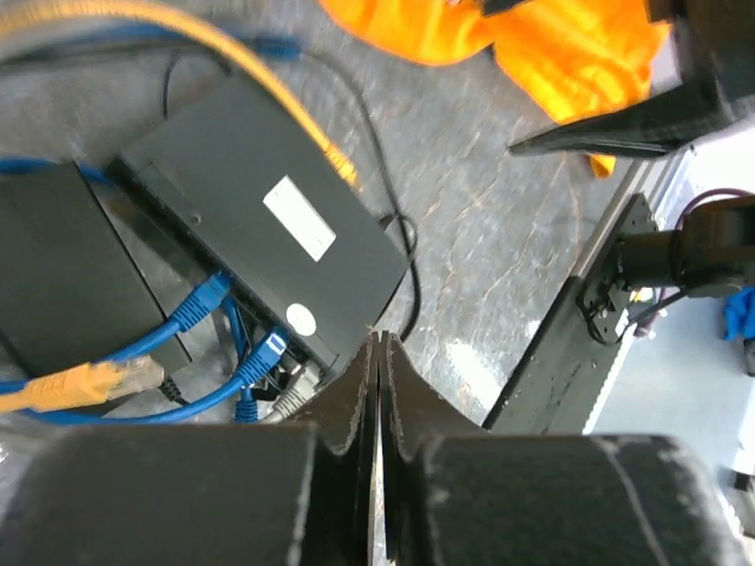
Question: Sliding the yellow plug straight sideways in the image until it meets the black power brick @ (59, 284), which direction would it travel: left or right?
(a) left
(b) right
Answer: (a)

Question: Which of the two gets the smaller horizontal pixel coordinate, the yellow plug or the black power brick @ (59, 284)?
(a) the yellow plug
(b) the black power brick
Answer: (b)

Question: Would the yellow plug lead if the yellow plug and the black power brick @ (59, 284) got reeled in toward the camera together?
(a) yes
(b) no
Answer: (b)

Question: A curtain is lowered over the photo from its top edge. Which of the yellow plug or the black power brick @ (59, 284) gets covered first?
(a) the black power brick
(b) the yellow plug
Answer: (b)

